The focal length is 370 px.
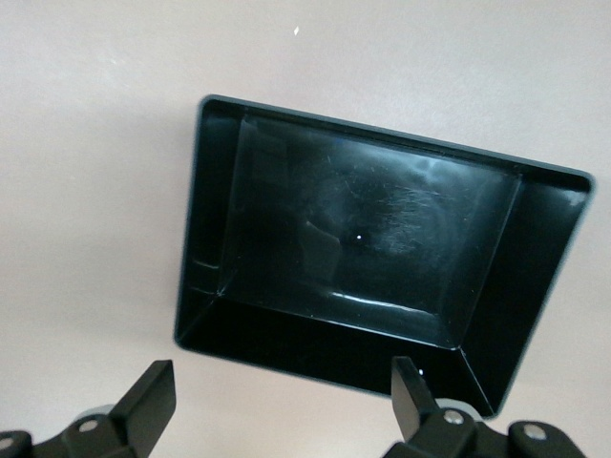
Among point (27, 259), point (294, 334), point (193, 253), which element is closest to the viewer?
point (193, 253)

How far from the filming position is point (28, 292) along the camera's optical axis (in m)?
0.490

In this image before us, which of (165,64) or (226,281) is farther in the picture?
(226,281)

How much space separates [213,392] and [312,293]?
0.206 meters

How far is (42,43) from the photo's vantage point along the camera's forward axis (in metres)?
0.399

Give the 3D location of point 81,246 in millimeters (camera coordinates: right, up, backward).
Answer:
(-285, -20, -462)

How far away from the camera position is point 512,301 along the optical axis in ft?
1.155

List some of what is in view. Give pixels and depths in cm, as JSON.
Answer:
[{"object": "tray", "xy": [382, 259], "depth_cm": 42.3}]

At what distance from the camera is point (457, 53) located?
35.8cm

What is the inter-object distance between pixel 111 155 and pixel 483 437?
45.0 centimetres

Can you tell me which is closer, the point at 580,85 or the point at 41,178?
the point at 580,85

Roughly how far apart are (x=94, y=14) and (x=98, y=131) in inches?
4.71

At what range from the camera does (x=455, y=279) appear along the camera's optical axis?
0.419 meters

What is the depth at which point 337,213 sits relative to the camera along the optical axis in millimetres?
414

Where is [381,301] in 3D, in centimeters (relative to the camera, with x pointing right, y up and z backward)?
(8.7, -8.3, -43.6)

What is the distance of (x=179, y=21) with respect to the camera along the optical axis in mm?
378

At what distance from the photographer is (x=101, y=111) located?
412 millimetres

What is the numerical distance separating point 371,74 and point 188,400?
47.6 cm
